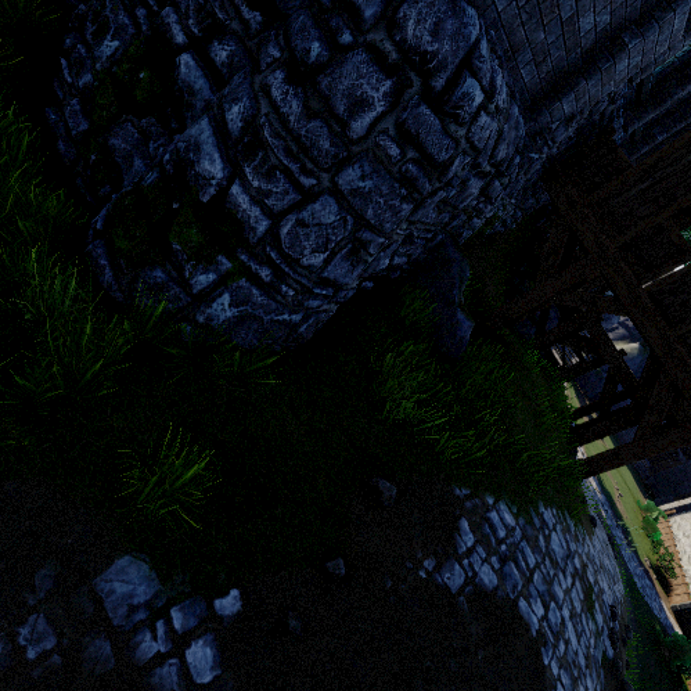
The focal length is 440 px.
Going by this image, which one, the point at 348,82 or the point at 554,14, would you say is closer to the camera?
the point at 348,82

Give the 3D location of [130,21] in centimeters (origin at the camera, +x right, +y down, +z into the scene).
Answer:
(-264, -395, 547)

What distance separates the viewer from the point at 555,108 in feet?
22.4

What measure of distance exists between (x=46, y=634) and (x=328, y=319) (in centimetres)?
447

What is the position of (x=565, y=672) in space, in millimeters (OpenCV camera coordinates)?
(2865, 4288, 5765)

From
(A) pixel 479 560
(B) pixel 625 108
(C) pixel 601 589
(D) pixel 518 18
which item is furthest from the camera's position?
(B) pixel 625 108

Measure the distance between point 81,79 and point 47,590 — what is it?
19.2 feet

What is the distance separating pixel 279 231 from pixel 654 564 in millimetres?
34065

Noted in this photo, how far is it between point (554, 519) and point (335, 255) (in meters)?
5.88

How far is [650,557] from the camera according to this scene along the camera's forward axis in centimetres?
2802

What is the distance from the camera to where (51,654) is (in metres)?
2.96

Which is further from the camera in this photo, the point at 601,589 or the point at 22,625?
the point at 601,589

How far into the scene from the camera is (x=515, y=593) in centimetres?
573

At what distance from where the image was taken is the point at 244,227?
435 centimetres

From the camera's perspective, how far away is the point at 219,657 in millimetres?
3487

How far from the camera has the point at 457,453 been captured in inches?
253

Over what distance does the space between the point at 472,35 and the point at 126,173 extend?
3959mm

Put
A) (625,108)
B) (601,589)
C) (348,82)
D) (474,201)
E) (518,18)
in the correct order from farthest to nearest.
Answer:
(625,108) → (601,589) → (474,201) → (518,18) → (348,82)

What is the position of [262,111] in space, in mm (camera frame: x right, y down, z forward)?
(-792, -2185, 4208)

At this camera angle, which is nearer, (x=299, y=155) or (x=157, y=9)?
(x=299, y=155)

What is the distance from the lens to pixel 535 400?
991 centimetres

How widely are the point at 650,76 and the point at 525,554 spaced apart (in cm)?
1017

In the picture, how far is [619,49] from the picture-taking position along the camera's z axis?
6.35 meters
